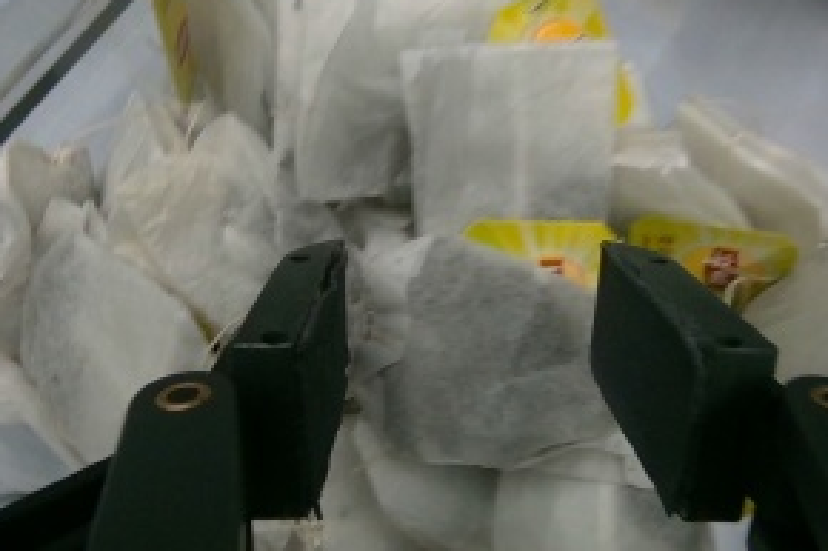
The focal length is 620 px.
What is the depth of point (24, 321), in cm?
12.5
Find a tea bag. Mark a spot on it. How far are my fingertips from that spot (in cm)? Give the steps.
Where the fingertips would meet: at (464, 295), depth ≈ 11.4 cm
Tea bag: at (509, 104), depth ≈ 11.1 cm
Forward = object depth − fingertip depth = 11.1 − 11.4 = -0.3 cm
Right of the fingertips ≈ 0.8 cm
Down from the fingertips ≈ -3.4 cm
Straight-line distance = √(forward² + right² + down²) = √((-0.3)² + 0.8² + (-3.4)²) = 3.5 cm
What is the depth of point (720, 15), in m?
0.21
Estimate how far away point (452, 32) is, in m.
0.12
